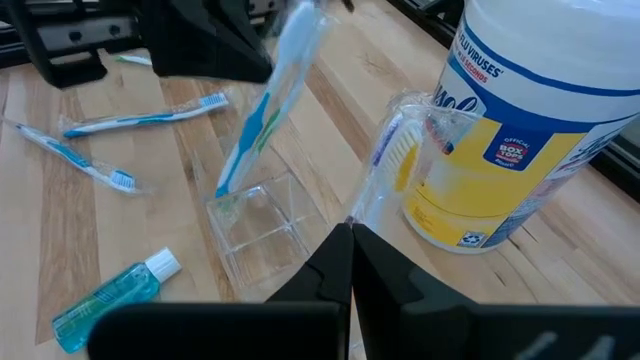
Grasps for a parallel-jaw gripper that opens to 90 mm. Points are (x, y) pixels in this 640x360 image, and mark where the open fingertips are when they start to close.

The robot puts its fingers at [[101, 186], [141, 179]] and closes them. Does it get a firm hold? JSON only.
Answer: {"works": false, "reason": "slips"}

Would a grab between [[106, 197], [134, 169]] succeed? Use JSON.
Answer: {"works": true}

